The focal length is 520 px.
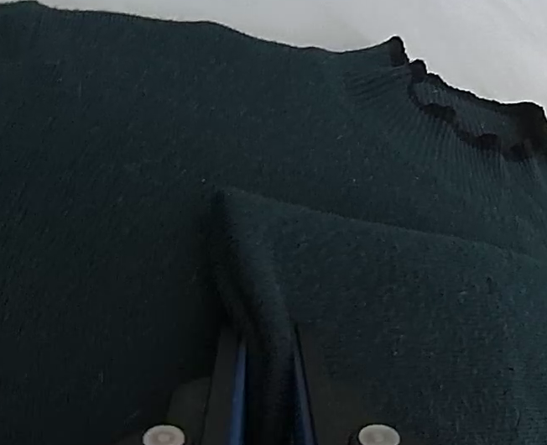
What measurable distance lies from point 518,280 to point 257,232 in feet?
0.348

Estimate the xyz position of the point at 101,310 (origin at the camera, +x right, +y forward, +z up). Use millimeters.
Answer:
(-44, 124, -23)

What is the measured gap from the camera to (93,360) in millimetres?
116

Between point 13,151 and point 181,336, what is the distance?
76mm

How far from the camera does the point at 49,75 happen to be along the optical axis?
0.534 feet

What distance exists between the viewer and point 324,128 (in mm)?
202

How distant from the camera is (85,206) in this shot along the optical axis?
0.140 meters

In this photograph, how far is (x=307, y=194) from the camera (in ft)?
0.586

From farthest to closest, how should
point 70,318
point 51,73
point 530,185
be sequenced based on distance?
point 530,185
point 51,73
point 70,318

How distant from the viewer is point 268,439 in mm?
108

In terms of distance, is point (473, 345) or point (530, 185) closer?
point (473, 345)

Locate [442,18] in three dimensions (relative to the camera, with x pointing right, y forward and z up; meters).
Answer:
(0.142, 0.385, 0.168)

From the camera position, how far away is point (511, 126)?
0.266 meters

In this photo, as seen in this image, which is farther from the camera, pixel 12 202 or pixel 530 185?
pixel 530 185

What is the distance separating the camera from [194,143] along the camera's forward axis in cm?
17.0

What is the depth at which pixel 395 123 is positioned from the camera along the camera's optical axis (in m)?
0.224

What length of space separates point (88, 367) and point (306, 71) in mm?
157

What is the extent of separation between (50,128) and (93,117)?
0.015 m

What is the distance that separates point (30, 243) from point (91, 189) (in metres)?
0.026

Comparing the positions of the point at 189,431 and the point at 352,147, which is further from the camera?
the point at 352,147

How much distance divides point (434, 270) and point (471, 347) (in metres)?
0.029

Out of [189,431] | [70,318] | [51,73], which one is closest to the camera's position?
[189,431]

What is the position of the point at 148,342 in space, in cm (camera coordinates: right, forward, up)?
(-3.1, 12.4, -3.0)
